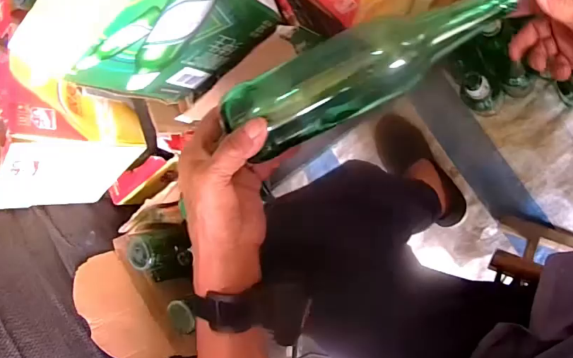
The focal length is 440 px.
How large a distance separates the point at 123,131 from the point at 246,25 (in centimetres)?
28.1

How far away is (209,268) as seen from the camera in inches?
13.51

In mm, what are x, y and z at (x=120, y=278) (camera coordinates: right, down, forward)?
(-323, 200, 783)

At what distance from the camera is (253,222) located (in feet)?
1.20

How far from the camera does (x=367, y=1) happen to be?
0.68 metres

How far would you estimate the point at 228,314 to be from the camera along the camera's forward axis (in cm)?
35.5

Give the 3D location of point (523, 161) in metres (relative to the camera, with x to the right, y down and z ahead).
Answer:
(0.433, -0.019, 0.722)

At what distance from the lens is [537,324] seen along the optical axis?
38.8 centimetres

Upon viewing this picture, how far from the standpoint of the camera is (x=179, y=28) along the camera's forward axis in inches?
23.10

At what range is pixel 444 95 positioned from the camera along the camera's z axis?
866 mm

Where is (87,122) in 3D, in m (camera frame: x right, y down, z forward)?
(-0.331, -0.073, 0.663)

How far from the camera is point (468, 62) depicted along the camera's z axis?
647mm

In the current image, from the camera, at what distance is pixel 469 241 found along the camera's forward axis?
0.80m
